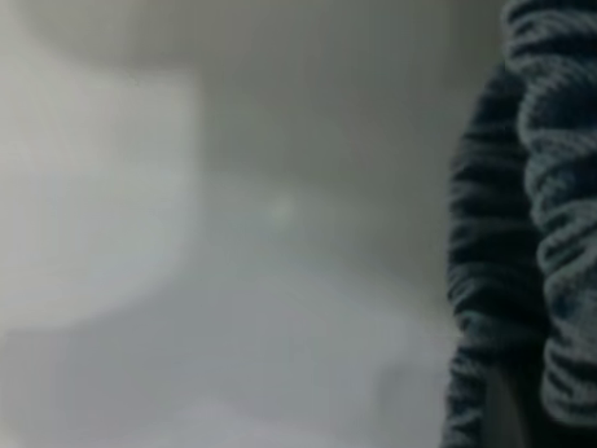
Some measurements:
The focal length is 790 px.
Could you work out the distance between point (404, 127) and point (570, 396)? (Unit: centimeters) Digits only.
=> 7.0
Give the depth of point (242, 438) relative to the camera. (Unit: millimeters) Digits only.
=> 173
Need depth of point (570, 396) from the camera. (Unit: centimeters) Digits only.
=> 10.7
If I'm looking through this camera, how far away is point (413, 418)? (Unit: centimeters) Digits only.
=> 17.7
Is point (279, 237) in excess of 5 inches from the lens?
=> yes
